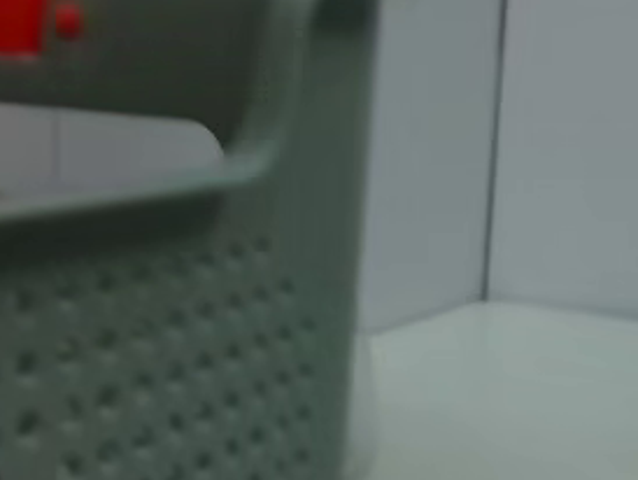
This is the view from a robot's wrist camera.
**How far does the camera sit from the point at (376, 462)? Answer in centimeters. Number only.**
59.3

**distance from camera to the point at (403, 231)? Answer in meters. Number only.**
0.831

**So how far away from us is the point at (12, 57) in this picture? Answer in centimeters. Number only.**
41.4

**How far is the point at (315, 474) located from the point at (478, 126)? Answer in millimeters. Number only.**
592

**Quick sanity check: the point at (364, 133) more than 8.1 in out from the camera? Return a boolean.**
True

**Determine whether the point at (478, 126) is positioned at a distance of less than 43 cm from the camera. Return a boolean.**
False

